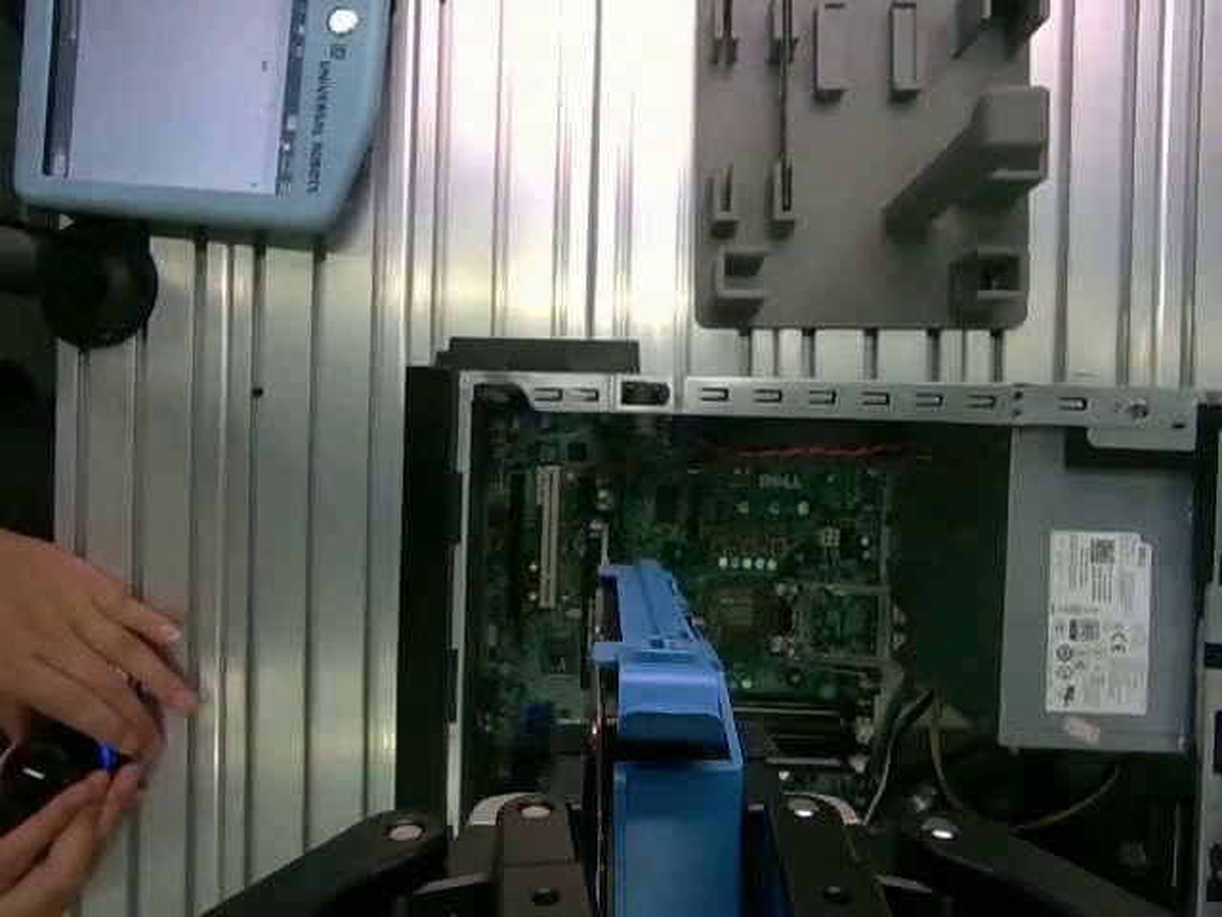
(1) What is the position of the disk expressed in the camera frame? Axes: x forward, y left, z up. Answer in cm.
Solution: 12.8, -0.9, -4.0
(2) What is the position of the pendant expressed in the camera frame? Axes: x forward, y left, z up. Answer in cm.
Solution: 46.6, 25.9, 22.7
